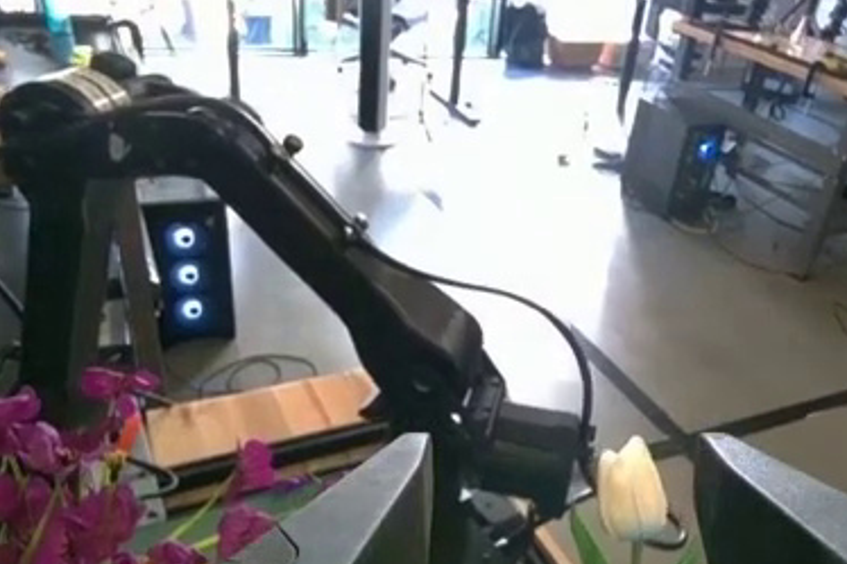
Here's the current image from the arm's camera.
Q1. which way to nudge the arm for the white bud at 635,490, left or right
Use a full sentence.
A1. The side of the gripper that the white bud at 635,490 is on is the right.

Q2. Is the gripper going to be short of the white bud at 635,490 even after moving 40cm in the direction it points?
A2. Nope

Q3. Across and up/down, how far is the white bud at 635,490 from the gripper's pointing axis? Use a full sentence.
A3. To center the white bud at 635,490 on the tool axis, the gripper moves 4.6cm to the right and 13.0cm down.

